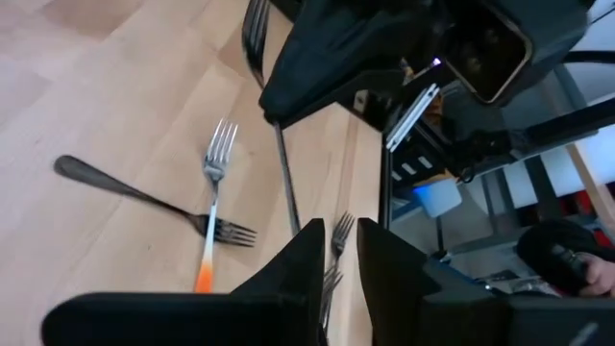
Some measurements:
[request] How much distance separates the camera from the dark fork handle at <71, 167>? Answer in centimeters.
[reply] 24.4 centimeters.
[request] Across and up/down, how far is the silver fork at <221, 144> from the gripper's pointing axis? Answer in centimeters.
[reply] Left: 11.1 centimeters; down: 3.0 centimeters.
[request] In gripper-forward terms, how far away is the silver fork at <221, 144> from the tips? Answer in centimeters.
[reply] 24.5 centimeters.
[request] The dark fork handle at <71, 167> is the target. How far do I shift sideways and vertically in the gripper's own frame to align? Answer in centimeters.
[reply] Left: 20.0 centimeters; down: 2.1 centimeters.
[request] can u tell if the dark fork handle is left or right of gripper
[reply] Left.
